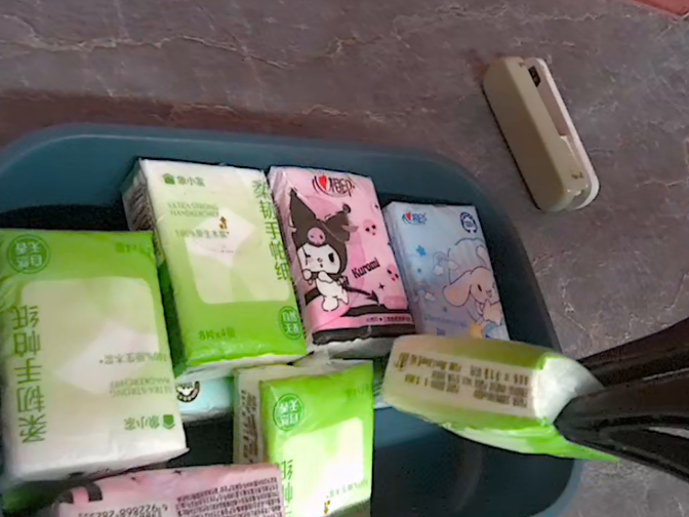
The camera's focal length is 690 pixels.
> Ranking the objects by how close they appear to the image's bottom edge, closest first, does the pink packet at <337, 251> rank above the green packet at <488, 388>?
no
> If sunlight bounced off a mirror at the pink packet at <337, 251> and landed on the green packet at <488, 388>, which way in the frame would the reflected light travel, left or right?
right
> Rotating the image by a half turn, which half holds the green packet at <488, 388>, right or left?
left
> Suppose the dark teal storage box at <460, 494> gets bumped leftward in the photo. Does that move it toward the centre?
yes
